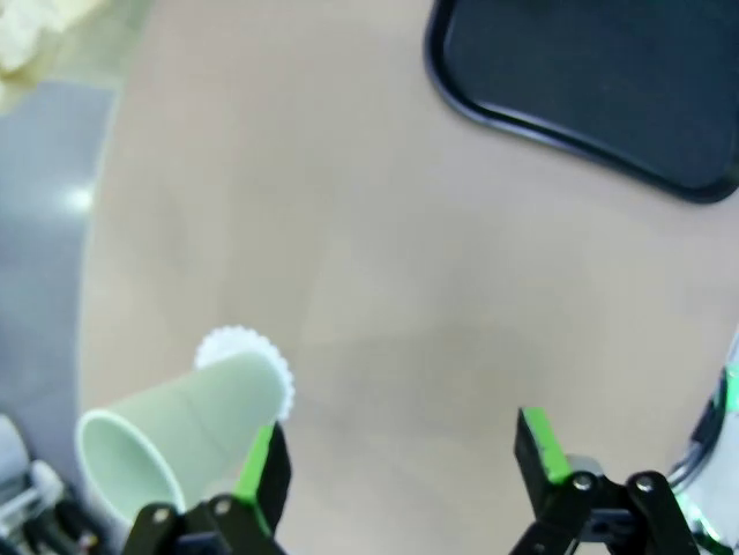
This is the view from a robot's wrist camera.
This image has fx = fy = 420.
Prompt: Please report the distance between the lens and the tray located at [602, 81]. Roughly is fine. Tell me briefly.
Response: In this image, the depth of the tray located at [602, 81] is roughly 243 millimetres.

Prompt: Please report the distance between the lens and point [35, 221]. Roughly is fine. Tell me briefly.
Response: In this image, the depth of point [35, 221] is roughly 1336 millimetres.

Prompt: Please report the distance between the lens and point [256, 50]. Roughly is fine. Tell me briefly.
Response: In this image, the depth of point [256, 50] is roughly 302 millimetres.

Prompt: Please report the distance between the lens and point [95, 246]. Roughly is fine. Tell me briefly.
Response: In this image, the depth of point [95, 246] is roughly 376 millimetres.

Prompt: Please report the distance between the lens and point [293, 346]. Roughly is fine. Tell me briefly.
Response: In this image, the depth of point [293, 346] is roughly 333 millimetres.

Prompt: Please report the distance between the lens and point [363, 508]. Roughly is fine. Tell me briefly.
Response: In this image, the depth of point [363, 508] is roughly 343 millimetres.

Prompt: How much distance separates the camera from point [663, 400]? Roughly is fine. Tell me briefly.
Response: Point [663, 400] is at a depth of 266 millimetres.

